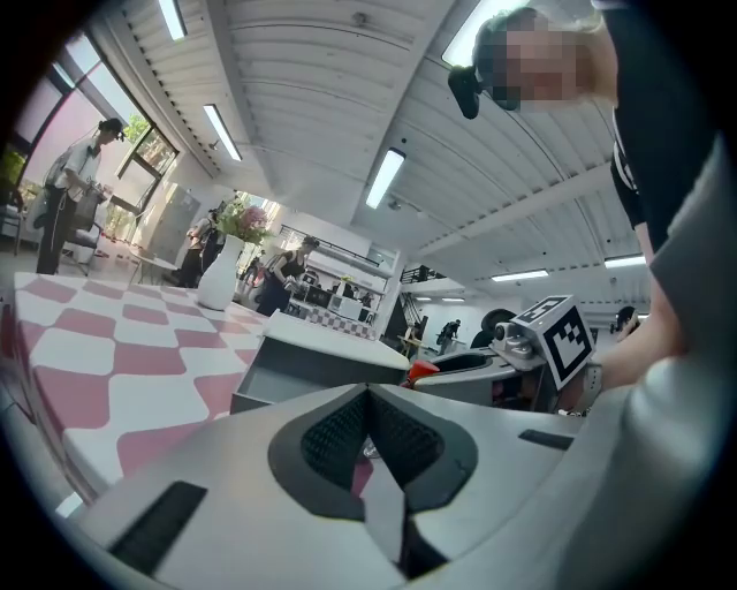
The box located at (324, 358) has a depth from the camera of 0.24 metres.
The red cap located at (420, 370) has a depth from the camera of 0.18 metres.
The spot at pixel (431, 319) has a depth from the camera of 6.56 metres.
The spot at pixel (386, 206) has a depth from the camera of 3.22 metres.
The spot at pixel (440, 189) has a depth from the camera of 2.28 metres.
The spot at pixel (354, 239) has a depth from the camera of 5.55 metres.
